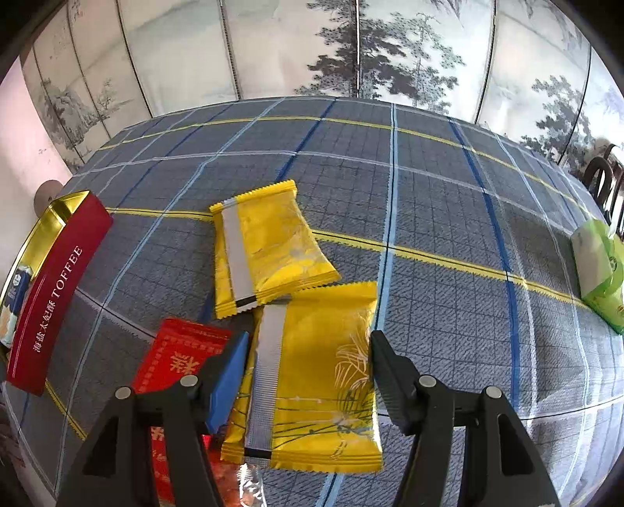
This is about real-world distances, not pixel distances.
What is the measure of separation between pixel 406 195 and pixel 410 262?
7.3 cm

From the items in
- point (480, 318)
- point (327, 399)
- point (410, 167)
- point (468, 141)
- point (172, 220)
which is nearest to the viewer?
point (327, 399)

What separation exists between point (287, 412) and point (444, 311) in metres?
0.11

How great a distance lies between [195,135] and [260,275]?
12.48 inches

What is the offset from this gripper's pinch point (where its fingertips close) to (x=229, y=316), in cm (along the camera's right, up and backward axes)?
(-4.9, 0.8, -1.0)

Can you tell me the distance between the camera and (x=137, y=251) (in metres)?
0.18

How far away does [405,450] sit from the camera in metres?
0.09

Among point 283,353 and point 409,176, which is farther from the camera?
point 409,176

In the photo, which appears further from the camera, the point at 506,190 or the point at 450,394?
the point at 506,190

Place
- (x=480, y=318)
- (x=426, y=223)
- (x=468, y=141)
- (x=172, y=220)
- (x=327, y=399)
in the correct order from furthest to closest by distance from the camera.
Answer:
(x=468, y=141)
(x=172, y=220)
(x=426, y=223)
(x=480, y=318)
(x=327, y=399)

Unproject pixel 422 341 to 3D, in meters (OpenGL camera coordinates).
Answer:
(0.066, -0.041, -0.123)

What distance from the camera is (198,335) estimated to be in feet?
0.41

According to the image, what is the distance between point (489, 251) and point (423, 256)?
0.07m

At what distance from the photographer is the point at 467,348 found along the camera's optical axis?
0.12m

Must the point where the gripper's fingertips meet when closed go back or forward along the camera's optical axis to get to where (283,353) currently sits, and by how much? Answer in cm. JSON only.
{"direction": "back", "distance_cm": 3.2}

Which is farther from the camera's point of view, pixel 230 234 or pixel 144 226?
pixel 144 226

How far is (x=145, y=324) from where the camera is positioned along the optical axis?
0.454ft

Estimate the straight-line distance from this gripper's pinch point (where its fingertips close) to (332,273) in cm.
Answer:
3.8

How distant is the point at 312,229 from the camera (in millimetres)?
174

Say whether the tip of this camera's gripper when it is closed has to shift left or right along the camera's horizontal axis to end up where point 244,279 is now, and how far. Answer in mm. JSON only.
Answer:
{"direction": "left", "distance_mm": 37}

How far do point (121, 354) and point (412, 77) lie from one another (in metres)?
0.98

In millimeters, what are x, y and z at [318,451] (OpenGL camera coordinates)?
(4, -68, -72)

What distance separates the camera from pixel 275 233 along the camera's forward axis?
0.15m

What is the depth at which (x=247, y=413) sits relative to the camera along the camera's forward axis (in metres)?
0.08

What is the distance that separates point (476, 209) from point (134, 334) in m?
0.30

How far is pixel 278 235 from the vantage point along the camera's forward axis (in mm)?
148

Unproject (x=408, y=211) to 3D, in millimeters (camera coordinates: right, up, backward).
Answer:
(82, 47, -180)
